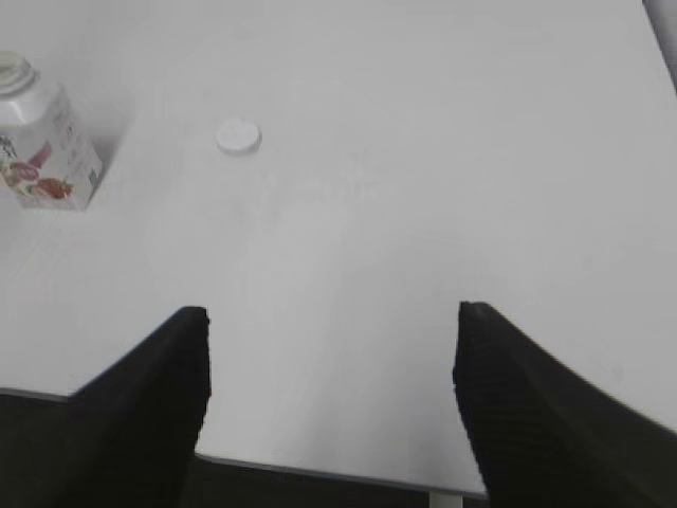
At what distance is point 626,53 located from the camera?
1.800 ft

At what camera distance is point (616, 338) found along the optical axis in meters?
0.363

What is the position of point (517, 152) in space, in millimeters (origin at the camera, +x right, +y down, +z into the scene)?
(158, -73, 464)

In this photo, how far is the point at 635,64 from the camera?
0.538m

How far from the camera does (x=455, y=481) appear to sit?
308 mm

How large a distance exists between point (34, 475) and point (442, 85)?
0.507 m

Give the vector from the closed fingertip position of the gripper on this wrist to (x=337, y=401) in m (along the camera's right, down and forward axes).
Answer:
(-0.001, 0.081, 0.213)

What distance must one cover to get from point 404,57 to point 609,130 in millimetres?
210

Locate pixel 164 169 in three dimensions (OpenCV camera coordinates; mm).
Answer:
(-151, -56, 447)

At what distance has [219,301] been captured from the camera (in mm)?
375

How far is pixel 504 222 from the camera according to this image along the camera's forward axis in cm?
42.0

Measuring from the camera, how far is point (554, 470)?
74 millimetres

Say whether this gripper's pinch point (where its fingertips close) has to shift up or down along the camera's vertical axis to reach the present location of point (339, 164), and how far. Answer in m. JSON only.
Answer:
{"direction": "up", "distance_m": 0.087}

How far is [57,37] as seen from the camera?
1.811 feet

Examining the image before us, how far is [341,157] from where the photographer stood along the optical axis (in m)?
0.459

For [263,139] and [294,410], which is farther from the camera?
[263,139]

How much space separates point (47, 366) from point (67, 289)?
0.193 ft

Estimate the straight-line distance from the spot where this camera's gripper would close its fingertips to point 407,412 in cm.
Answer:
23.1

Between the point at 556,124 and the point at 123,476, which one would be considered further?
the point at 556,124

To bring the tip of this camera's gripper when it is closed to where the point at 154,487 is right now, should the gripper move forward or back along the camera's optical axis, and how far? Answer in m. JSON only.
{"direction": "back", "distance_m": 0.033}

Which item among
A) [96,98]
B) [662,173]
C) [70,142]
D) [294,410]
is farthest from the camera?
[96,98]

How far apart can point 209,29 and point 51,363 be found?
380 millimetres

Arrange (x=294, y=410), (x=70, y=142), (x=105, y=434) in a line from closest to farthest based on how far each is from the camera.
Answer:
1. (x=105, y=434)
2. (x=294, y=410)
3. (x=70, y=142)

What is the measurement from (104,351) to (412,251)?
0.753ft

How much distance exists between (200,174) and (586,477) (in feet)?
1.370

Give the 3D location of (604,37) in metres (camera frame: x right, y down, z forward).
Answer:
(0.284, -0.212, 0.564)

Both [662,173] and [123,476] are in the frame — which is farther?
[662,173]
